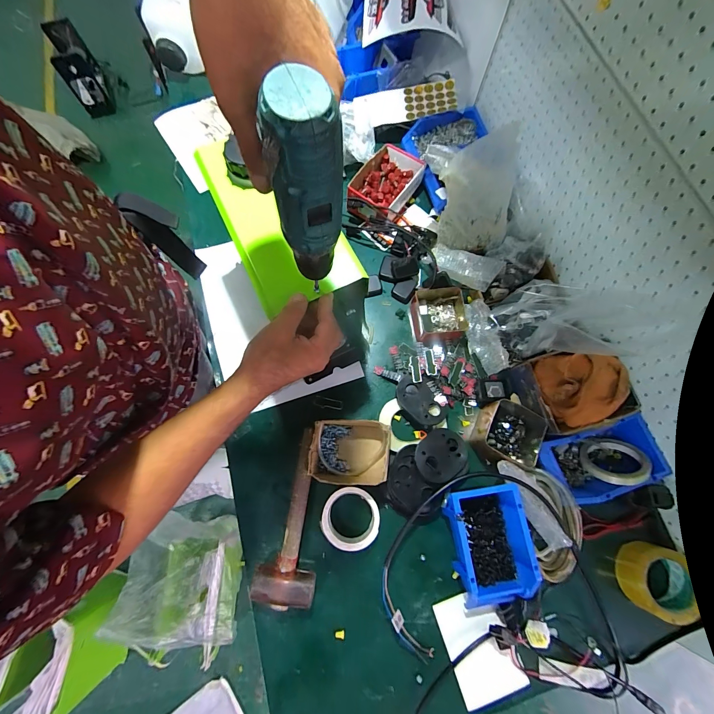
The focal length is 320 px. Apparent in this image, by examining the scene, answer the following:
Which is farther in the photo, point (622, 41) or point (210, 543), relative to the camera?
point (210, 543)

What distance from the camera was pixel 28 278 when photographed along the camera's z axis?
177mm

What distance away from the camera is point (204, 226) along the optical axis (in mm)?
731

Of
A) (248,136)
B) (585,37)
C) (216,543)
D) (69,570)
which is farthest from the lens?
(216,543)

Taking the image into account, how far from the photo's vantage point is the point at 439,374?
25.17 inches

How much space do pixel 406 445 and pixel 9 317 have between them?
0.538m

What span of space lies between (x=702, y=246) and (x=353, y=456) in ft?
1.948

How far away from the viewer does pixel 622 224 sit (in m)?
0.522

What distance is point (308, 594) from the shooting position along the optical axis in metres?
0.491

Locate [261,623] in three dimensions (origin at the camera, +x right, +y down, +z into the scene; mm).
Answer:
(-157, 438, 520)

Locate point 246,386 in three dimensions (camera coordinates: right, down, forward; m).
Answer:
(-0.116, 0.031, 0.333)

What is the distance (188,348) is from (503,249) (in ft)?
1.934

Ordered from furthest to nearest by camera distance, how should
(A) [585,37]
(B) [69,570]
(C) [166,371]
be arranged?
(A) [585,37]
(C) [166,371]
(B) [69,570]

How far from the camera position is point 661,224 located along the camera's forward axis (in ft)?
1.524

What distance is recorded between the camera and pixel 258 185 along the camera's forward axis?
26.0 centimetres

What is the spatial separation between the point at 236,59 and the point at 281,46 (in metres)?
0.028

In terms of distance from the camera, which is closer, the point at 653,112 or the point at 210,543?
the point at 653,112

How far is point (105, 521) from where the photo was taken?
28.2cm

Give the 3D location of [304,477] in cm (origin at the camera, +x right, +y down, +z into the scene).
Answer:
(-9.2, 21.2, 55.8)

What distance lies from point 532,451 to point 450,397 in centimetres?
17.7

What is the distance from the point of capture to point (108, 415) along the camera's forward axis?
31.4cm

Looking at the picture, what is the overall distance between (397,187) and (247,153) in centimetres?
60.0

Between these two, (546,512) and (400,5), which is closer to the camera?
(546,512)
